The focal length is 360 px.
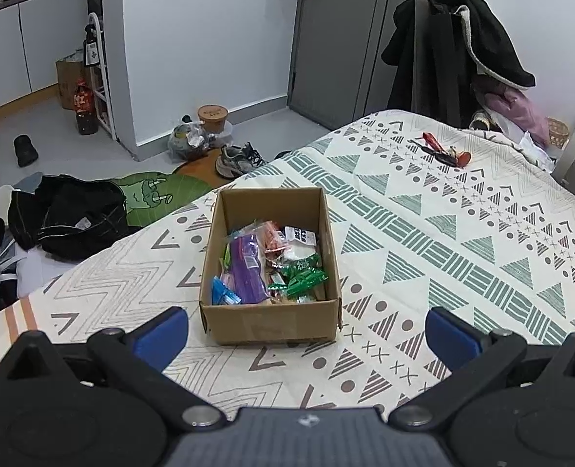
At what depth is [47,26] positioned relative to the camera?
66.35 inches

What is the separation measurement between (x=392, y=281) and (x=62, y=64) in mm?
2121

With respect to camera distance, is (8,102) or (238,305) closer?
(238,305)

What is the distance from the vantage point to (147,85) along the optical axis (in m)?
1.342

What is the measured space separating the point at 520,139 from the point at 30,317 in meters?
1.220

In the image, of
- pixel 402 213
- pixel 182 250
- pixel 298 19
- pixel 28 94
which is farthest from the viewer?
pixel 28 94

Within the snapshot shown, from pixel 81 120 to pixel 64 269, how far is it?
105.8 cm

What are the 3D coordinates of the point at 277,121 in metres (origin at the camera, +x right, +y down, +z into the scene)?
(-0.059, -0.591, 1.867)

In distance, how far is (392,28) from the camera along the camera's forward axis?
132.8 centimetres

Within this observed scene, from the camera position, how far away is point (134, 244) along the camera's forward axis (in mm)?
540

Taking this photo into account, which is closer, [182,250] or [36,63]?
[182,250]

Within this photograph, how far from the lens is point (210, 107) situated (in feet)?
5.092

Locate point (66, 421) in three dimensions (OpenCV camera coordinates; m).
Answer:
(-0.042, 0.035, 0.052)

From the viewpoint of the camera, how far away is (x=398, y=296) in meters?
0.500

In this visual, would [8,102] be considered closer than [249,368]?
No

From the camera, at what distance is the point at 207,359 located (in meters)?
0.419

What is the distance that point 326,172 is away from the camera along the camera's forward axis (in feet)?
2.379

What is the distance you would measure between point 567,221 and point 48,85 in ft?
9.230

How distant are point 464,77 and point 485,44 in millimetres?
150

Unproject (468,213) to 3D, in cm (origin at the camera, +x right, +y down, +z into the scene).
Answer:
(35.7, -3.9, 65.7)

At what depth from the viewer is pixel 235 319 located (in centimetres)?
39.4

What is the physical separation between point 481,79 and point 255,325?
1076 millimetres

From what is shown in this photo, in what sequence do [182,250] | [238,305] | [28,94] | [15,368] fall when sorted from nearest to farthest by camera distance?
[15,368] < [238,305] < [182,250] < [28,94]
